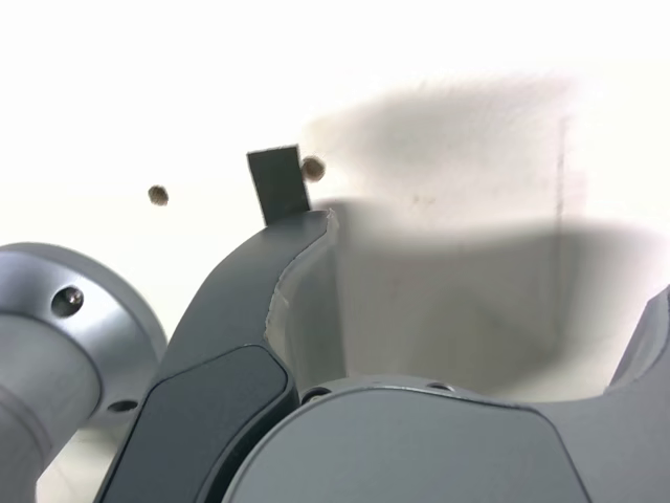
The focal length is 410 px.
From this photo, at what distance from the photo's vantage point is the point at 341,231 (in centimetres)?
16.2

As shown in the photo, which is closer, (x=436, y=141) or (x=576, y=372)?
(x=436, y=141)

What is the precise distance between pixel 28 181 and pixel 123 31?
7.7cm

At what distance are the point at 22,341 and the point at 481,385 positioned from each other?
195 mm

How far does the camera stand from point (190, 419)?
6.7 cm

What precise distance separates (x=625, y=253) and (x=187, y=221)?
0.563ft

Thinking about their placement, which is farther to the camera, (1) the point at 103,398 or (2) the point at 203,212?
(1) the point at 103,398

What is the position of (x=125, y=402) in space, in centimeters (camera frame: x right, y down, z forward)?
(-10.0, 7.3, 19.7)

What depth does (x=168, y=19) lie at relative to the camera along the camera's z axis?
0.135 meters

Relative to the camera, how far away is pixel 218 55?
0.454 feet

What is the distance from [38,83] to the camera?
150mm

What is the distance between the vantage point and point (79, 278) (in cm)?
17.3

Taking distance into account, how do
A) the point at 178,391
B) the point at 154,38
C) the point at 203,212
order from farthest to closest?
the point at 203,212 → the point at 154,38 → the point at 178,391

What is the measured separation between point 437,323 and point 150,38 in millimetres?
154

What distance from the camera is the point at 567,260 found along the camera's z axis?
0.516ft

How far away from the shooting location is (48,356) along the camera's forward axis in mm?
162

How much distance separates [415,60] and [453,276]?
82 mm

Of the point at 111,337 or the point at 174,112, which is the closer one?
the point at 174,112

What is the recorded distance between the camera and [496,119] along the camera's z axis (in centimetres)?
13.8

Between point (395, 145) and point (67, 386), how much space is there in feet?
0.525

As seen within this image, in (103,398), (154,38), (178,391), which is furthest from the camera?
(103,398)

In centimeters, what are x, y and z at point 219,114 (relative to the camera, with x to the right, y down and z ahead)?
(-4.1, -5.0, 14.7)

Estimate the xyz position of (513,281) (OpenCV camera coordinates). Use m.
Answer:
(0.073, 0.012, 0.164)
